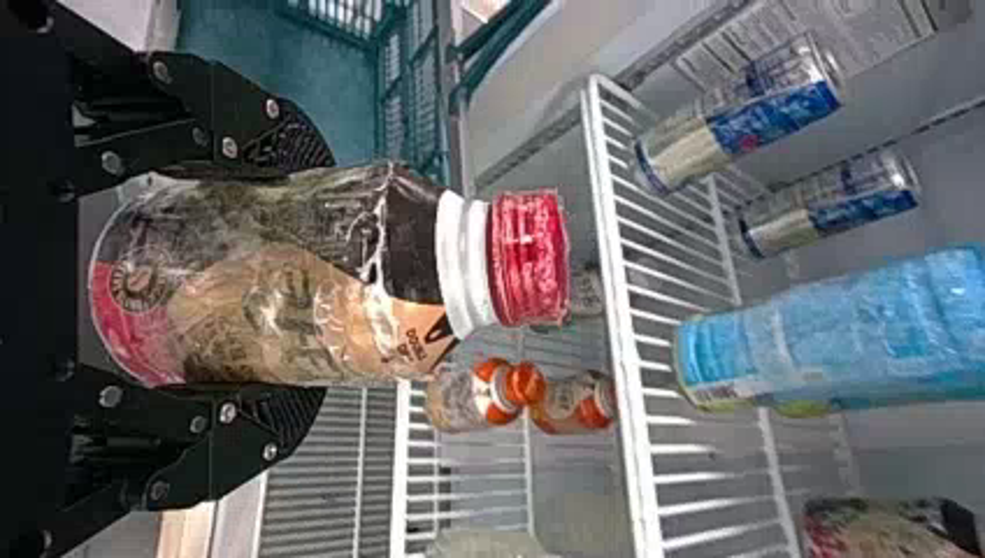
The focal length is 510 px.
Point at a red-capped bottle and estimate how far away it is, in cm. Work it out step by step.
Location: (479, 396)
Endpoints: (482, 364), (488, 427)
Size in pixels = √((488 − 482)² + (427 − 364)²) = 63 px
Actual size ≈ 5.8 cm
Distance = focal length × actual size ÷ size in pixels = 510 × 5.8 ÷ 63 = 47.0 cm
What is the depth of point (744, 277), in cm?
46.7
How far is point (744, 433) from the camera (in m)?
0.387
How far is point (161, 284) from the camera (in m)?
0.140
